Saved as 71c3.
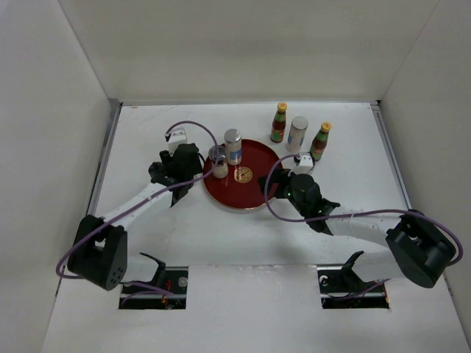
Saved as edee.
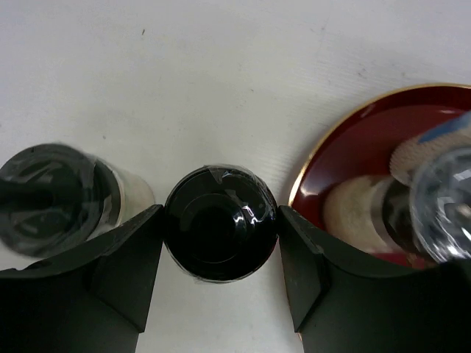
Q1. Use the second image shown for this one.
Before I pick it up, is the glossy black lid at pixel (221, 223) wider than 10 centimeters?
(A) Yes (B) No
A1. (B)

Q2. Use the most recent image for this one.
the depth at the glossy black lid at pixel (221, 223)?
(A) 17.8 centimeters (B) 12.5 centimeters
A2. (B)

